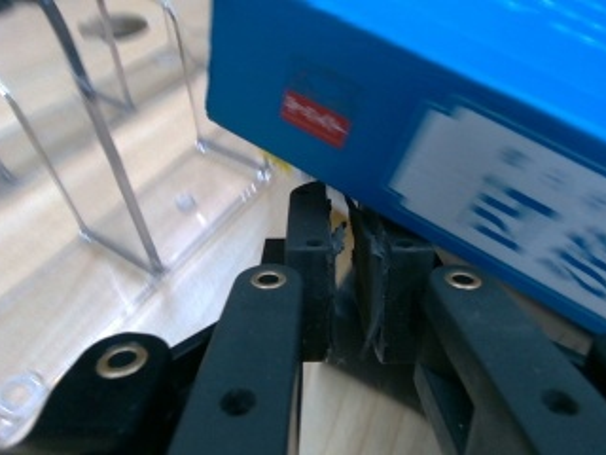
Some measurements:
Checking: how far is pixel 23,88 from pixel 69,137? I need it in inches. The distance is about 2.6 inches.
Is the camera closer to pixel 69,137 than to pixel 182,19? yes
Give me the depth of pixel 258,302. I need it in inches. It's roughly 2.8 inches from the lens.
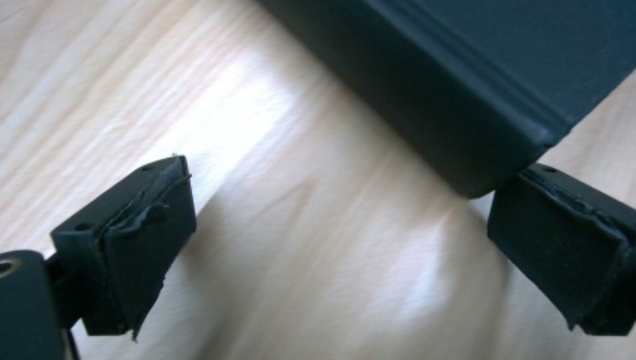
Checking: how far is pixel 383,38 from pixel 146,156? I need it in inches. The distance is about 3.2 inches.
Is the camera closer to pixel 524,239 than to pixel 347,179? yes
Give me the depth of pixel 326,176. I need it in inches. It's roughly 4.1 inches from the lens.
